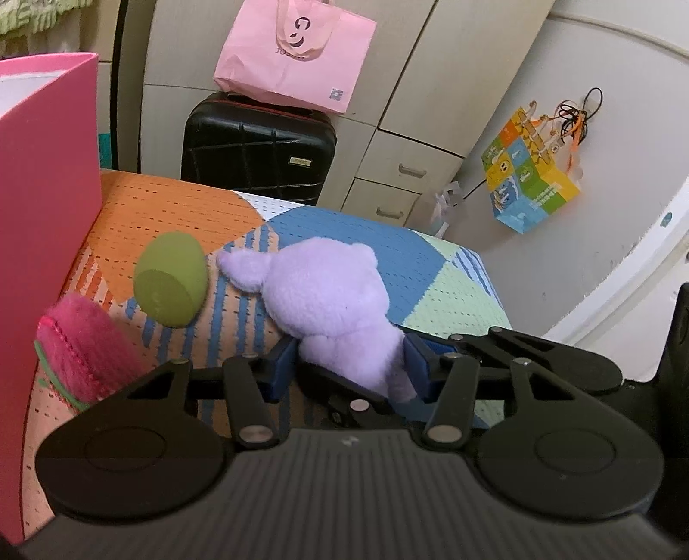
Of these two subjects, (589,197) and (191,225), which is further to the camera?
(589,197)

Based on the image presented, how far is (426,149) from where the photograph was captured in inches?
38.95

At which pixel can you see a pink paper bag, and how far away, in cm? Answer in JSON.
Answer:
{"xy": [293, 52], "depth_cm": 59.6}

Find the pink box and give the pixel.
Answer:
(43, 216)

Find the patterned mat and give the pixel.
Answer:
[346, 236]

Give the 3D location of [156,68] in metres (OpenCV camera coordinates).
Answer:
(-0.516, -0.532, 0.633)

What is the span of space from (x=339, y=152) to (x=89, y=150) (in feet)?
2.869

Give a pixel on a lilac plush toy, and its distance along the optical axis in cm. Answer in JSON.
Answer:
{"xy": [319, 297], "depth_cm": 15.1}

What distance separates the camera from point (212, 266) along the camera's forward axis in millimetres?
188

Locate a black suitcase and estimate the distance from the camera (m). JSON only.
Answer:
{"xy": [259, 147], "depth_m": 0.653}

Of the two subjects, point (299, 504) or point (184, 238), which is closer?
point (299, 504)

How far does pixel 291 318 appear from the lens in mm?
150

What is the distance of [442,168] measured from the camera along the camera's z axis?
1053 millimetres

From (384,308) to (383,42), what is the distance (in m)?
0.822

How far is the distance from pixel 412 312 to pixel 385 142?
84.2 cm

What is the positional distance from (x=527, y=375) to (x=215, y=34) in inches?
35.56

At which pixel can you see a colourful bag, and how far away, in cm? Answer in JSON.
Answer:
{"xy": [529, 181], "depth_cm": 61.0}

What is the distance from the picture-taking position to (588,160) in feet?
1.833

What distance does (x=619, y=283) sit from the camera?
0.497 m

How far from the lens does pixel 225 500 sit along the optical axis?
0.041 m

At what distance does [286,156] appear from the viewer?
68.0 cm

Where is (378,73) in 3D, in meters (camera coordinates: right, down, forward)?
(0.084, -0.530, 0.774)

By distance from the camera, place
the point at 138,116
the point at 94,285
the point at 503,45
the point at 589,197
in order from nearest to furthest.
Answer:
the point at 94,285 < the point at 589,197 < the point at 503,45 < the point at 138,116
